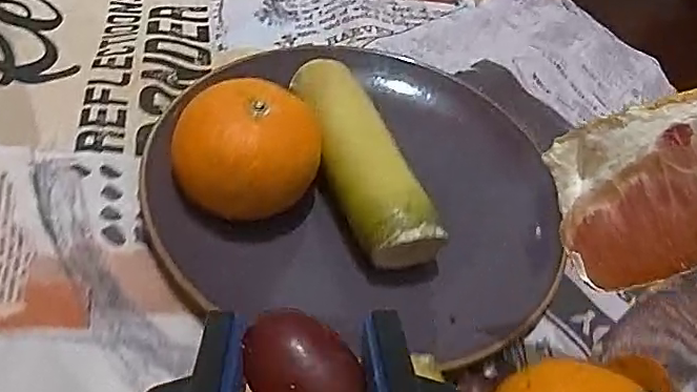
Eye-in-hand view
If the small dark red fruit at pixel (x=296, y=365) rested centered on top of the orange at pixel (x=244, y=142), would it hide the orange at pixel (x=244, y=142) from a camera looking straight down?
no
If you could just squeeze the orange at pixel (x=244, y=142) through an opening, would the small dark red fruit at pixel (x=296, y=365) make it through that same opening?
yes
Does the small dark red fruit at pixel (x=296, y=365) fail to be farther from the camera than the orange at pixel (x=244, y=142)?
yes
